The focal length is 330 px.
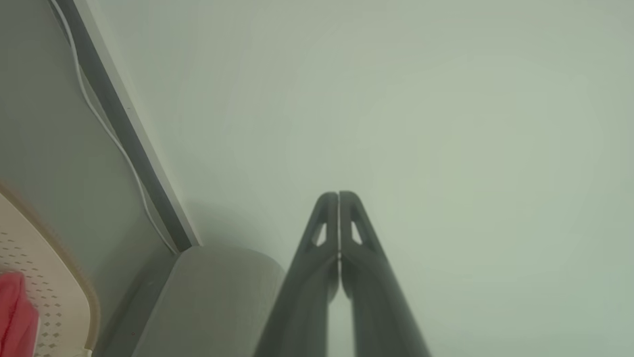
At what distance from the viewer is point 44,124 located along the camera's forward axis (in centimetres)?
57.2

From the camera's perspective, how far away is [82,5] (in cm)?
58.4

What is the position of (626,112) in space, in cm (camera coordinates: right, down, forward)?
(59.7, -12.8, 57.1)

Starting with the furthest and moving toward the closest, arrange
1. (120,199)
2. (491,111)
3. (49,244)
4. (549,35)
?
(120,199)
(491,111)
(549,35)
(49,244)

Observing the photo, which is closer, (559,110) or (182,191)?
(559,110)

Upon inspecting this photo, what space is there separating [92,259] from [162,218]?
21.8cm

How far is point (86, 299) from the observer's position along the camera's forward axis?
0.451 metres

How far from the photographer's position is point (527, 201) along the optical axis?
0.718 metres

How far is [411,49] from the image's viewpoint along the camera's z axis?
56.8cm

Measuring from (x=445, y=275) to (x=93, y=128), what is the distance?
0.903m

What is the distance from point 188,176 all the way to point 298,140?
0.285 meters

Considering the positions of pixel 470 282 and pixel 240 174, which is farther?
pixel 470 282

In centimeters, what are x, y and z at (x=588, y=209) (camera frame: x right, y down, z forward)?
(63.2, 7.4, 70.5)

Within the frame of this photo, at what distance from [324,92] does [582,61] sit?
0.466 metres

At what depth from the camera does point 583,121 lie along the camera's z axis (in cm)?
59.5

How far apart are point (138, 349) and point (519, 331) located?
1.075 m

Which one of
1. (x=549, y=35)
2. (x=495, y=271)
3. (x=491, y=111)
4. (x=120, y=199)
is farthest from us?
(x=495, y=271)

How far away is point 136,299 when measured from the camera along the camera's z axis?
0.710m

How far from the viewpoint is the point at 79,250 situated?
0.627m

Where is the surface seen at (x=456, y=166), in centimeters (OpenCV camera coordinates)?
(30.5, -2.6, 69.2)

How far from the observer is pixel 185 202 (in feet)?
2.770

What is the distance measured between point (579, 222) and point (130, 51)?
103.4 centimetres

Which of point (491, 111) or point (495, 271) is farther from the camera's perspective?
point (495, 271)
